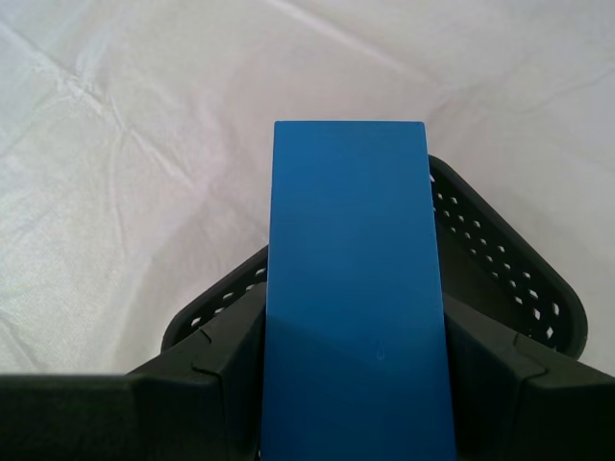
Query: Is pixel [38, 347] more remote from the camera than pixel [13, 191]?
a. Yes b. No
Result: b.
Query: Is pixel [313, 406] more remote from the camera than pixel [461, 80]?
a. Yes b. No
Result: b.
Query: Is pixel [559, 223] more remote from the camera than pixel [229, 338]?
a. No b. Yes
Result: b.
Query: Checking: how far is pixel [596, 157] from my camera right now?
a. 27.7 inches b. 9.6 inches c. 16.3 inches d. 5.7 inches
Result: b.
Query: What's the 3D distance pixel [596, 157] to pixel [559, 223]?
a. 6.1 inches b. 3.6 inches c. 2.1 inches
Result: c.
